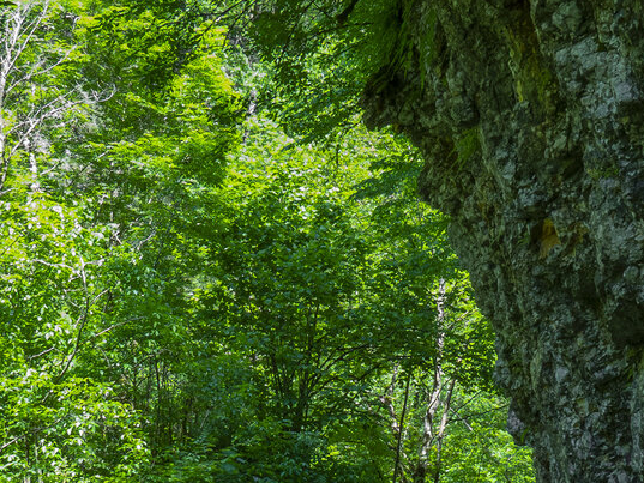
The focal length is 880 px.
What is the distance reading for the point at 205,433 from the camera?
18.3 meters

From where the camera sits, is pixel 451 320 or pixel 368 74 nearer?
pixel 368 74

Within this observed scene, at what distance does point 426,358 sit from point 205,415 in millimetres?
5512

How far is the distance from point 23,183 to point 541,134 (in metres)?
10.1

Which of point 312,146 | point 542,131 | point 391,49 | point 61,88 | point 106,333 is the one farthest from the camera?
point 312,146

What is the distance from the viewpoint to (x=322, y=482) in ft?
65.8

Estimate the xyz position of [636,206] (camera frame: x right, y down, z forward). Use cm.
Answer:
(218, -23, 612)

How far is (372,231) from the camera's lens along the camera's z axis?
21.3 metres

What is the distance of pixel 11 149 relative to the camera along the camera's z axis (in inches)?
563

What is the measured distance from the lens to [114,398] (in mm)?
18203

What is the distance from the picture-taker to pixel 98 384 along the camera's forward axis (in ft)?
45.0

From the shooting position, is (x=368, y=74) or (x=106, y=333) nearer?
(x=368, y=74)

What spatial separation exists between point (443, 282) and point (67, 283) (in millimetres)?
10070

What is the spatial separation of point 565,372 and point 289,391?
1369 centimetres

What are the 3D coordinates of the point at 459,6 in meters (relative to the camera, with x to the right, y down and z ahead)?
(1.18, -2.00, 7.67)

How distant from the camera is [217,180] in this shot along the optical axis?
796 inches

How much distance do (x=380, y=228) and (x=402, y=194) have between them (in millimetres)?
3967

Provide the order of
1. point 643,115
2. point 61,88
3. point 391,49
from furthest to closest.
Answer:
1. point 61,88
2. point 391,49
3. point 643,115

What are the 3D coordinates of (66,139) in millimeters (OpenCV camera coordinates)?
(-5633, -2218, 19568)

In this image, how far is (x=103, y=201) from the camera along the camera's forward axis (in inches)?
780

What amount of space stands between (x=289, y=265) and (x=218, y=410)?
3914 mm

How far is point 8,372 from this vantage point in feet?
40.6

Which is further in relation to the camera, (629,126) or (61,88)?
(61,88)
